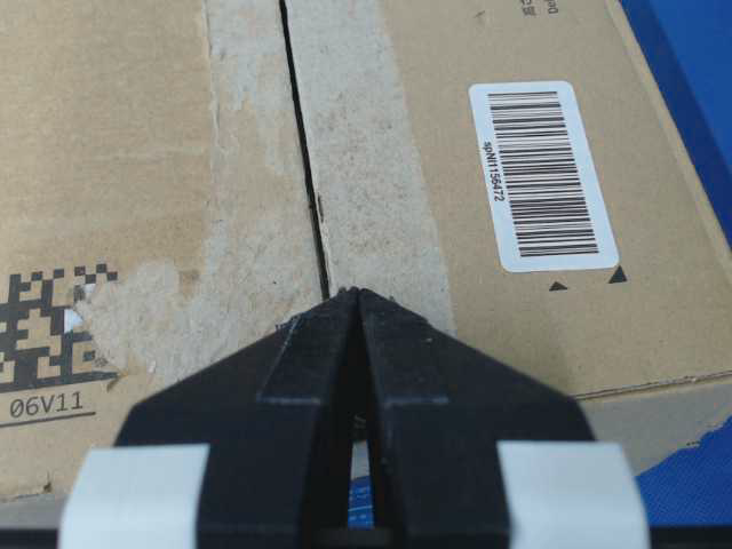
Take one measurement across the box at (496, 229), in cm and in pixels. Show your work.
True span ~ 9.1 cm
Edges: (326, 256), (706, 198)
Span in pixels = sqrt((706 - 326)**2 + (256 - 198)**2) = 384 px
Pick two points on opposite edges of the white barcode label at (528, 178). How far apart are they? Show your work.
True span ~ 2.6 cm
Edges: (487, 186), (593, 166)
Span in pixels = sqrt((593 - 487)**2 + (186 - 166)**2) = 108 px
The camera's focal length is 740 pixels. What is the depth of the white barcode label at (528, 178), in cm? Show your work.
Distance from the camera = focal length * true span / span in pixels = 740 * 2.6 / 108 = 17.8 cm
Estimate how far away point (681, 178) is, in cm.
17.8
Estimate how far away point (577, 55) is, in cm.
19.5
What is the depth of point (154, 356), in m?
0.154
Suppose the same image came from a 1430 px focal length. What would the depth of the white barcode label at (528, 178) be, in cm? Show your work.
Distance from the camera = focal length * true span / span in pixels = 1430 * 2.6 / 108 = 34.4 cm
